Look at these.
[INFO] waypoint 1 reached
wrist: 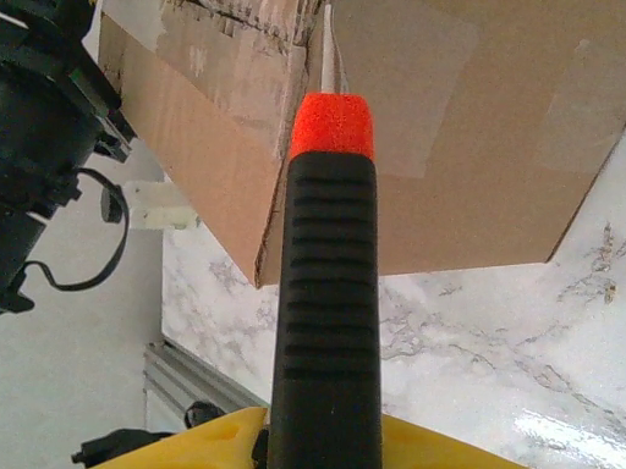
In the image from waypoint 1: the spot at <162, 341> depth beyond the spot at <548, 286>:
51.7 cm
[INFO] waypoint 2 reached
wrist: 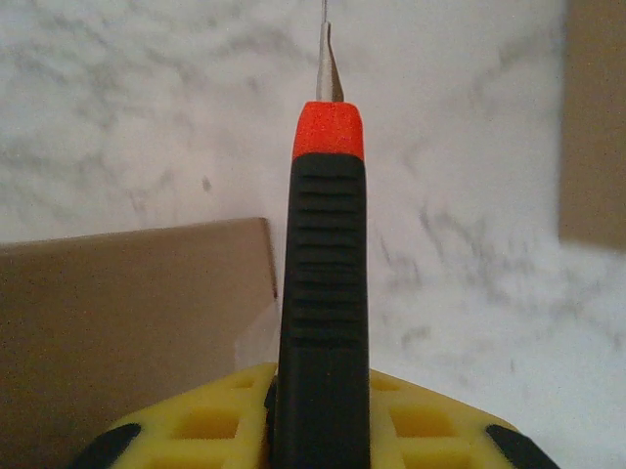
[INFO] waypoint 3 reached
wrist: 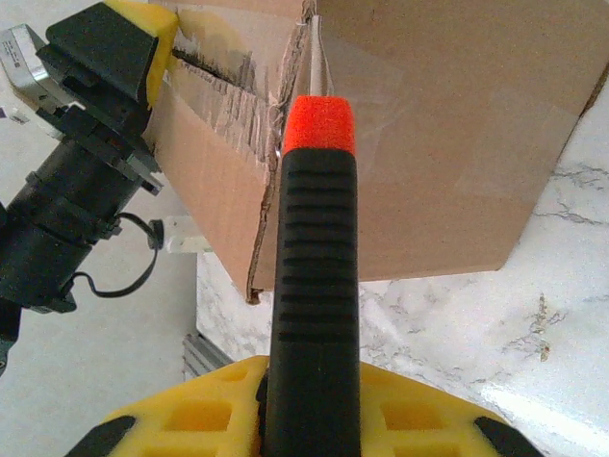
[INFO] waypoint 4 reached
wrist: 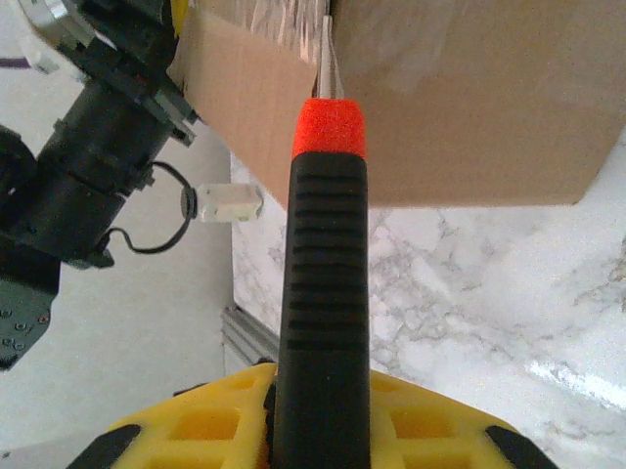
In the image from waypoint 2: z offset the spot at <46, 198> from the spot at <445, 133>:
2.8 cm
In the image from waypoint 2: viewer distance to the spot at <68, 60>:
19.7 cm
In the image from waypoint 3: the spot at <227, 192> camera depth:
13.8 cm
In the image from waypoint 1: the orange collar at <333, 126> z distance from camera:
7.5 cm
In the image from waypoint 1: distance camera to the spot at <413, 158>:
15.5 cm
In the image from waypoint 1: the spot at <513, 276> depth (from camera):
24.8 cm
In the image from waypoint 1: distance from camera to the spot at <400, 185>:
15.9 cm
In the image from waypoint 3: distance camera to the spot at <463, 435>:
6.0 cm
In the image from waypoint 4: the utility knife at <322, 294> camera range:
6.3 cm
